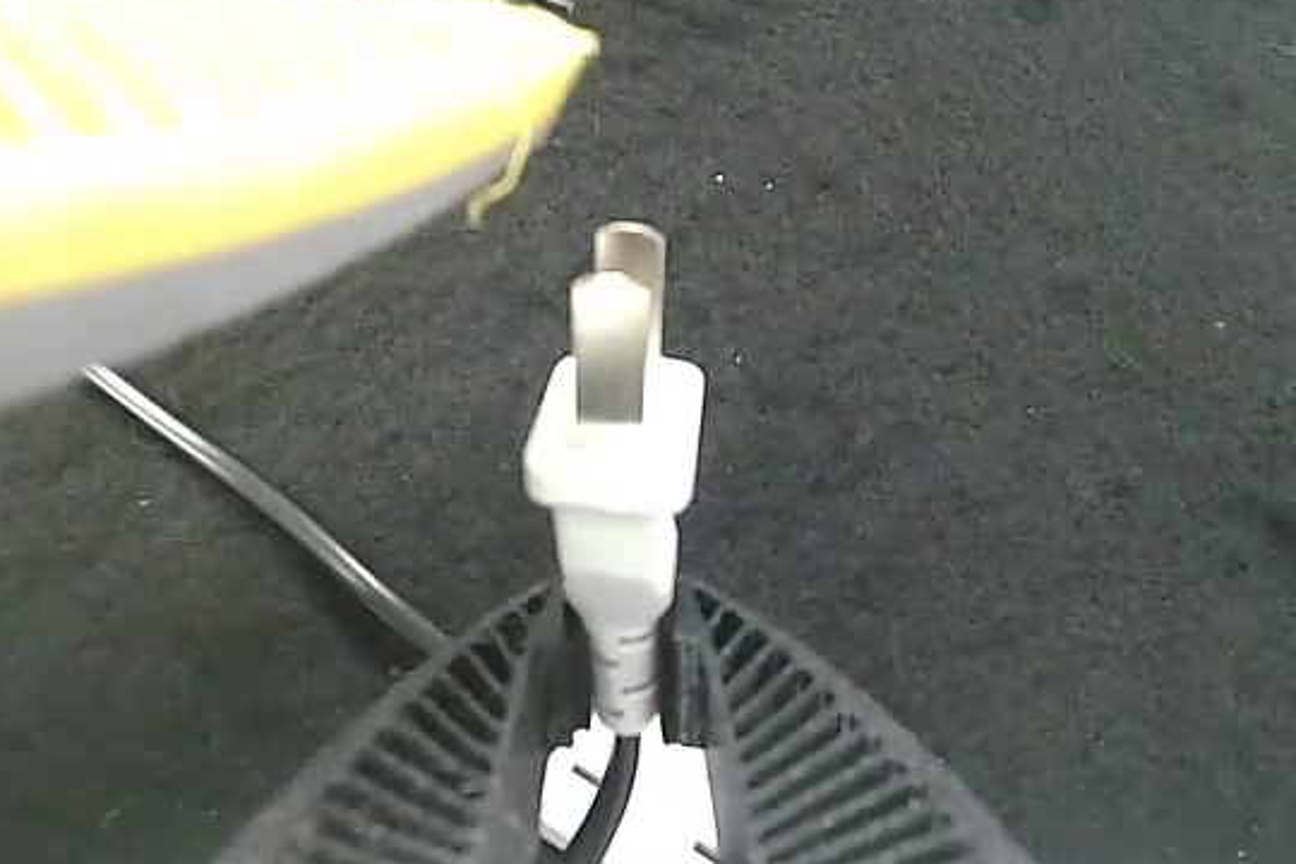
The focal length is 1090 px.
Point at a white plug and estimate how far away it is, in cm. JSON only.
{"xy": [610, 457], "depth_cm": 9.9}
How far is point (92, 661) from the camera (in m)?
0.173
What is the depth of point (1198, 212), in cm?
26.1
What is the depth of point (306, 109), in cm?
6.1
